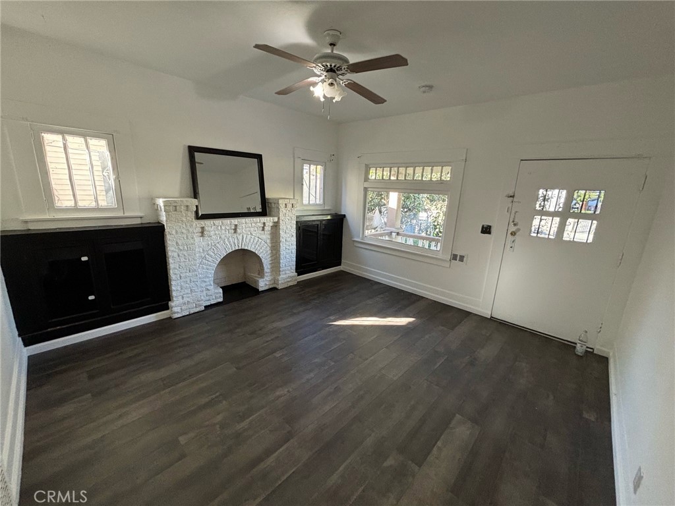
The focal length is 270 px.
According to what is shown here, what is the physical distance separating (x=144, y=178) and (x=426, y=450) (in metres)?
3.70

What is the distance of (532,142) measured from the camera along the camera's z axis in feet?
9.78

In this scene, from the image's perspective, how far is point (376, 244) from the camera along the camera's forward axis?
15.3 ft

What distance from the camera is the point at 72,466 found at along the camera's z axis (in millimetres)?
1525

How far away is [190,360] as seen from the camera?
245 cm

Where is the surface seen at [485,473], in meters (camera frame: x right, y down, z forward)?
(0.88, 1.32, 1.58)

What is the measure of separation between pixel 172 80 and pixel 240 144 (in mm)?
972

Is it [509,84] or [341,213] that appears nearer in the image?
[509,84]

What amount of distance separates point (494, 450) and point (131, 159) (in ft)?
13.6

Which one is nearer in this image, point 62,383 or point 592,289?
point 62,383

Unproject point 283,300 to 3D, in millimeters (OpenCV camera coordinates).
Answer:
(-774, 679, 3820)

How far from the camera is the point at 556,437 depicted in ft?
6.03

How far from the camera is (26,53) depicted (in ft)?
7.38

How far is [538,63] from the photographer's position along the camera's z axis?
7.34 ft

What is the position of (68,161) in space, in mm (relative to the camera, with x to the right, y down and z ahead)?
(-2574, -875, 2543)

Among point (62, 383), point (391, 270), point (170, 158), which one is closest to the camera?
point (62, 383)

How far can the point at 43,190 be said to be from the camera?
8.02 feet

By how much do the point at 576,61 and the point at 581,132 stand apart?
2.69ft

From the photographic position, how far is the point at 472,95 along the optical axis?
10.0 feet

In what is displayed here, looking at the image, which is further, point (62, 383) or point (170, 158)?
point (170, 158)

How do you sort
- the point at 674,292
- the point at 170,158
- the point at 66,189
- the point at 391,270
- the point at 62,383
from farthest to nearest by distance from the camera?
the point at 391,270 > the point at 170,158 > the point at 66,189 > the point at 62,383 > the point at 674,292

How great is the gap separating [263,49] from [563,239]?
3.41m

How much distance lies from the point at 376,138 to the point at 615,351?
3.98 meters
